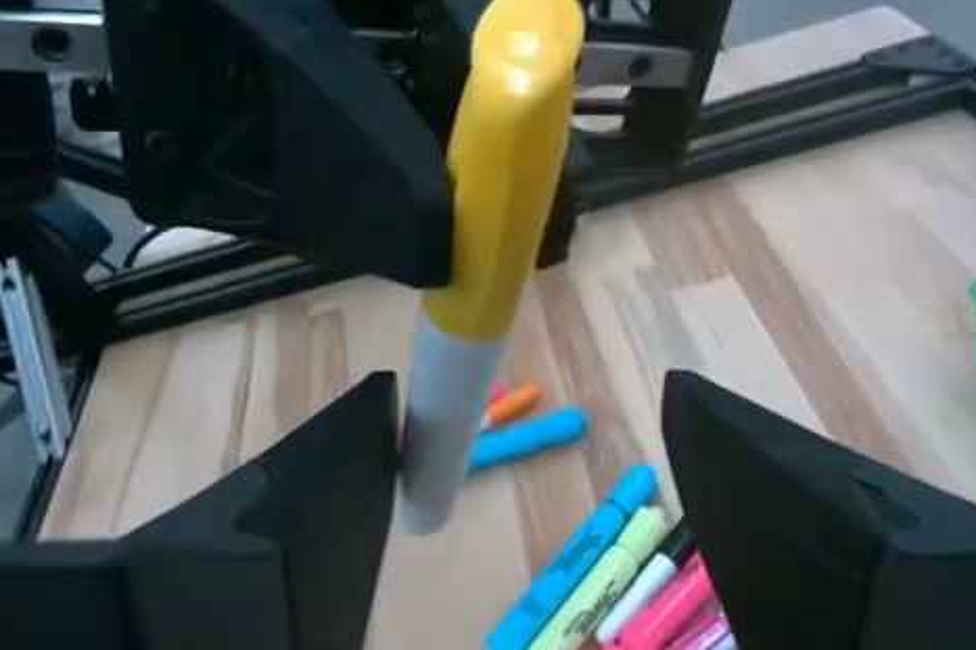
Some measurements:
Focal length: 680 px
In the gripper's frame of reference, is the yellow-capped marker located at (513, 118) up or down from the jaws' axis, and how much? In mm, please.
Up by 47 mm.
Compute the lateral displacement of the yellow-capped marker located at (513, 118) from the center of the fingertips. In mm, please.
Left by 6 mm.
